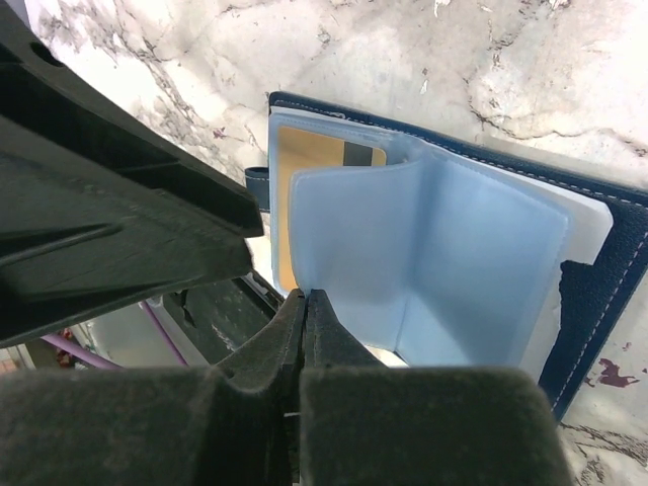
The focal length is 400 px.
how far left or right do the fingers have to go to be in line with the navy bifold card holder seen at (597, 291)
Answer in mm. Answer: About 86 mm to the right, I think.
